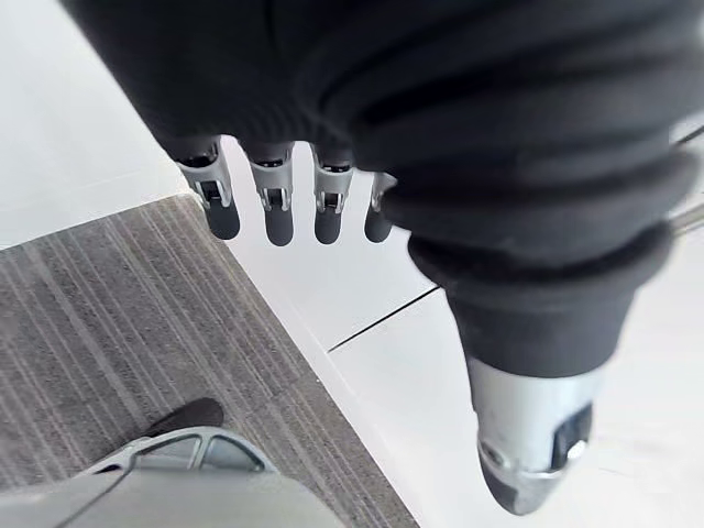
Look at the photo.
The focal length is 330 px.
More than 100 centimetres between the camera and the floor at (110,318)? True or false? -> false
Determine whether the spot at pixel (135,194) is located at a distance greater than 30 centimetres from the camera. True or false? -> true
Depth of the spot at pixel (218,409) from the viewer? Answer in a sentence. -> The camera is separated from the spot at pixel (218,409) by 56.6 centimetres.
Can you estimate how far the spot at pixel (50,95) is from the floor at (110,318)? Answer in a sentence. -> As the crow flies, the floor at (110,318) to the spot at pixel (50,95) is 34.1 centimetres.
